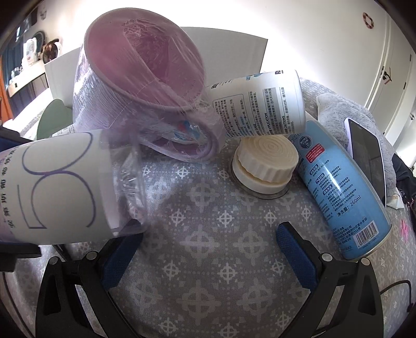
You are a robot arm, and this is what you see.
Can you tell how far the point at (94, 253) is from the camera?
=> 6.6 cm
Give the depth of the point at (88, 272) relative to the camera.
=> 5.0 cm
In this picture, how far from the camera is the point at (81, 176)?
=> 5.2 cm
